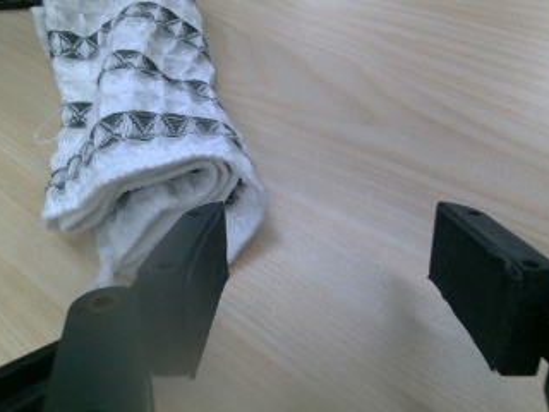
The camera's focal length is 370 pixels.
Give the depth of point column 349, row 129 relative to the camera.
Looks like 0.16 m.
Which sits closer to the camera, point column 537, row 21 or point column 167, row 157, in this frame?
Point column 167, row 157 sits closer.
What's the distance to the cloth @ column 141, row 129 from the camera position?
The cloth @ column 141, row 129 sits about 0.13 m away.
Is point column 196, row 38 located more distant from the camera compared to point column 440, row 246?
yes
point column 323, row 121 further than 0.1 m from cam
yes
